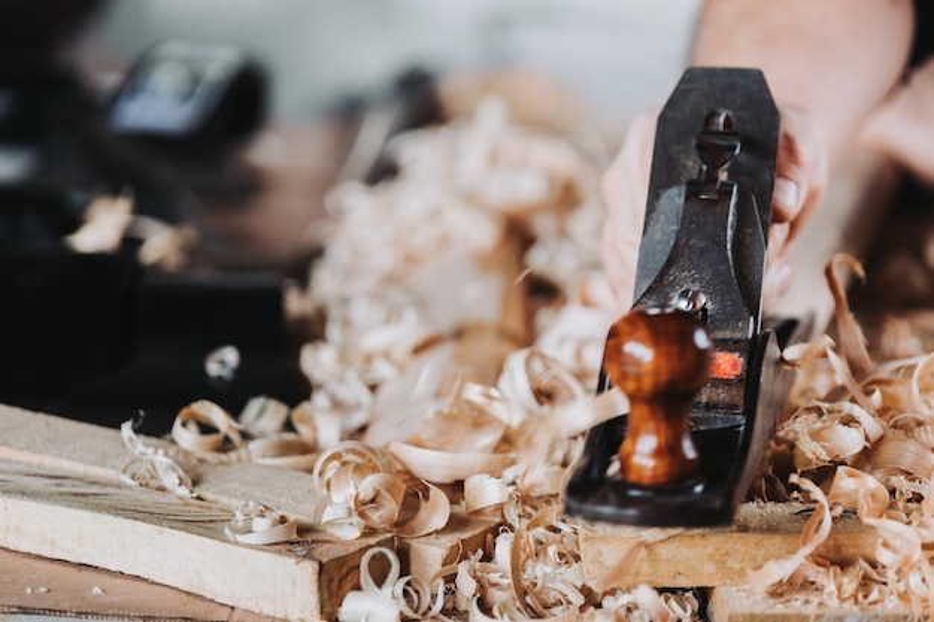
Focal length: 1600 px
Is the breadth of the curled wood shaving at pixel (372, 495) smaller than 3 inches?
Answer:
Yes
What is the length of the curled wood shaving at pixel (372, 495) at its widest or tallest, whichever is longer (inches)? Digits only.
Answer:
2.1
How far does the camera sit from the curled wood shaving at pixel (372, 495) (inches)? Digits only.
Answer:
23.3
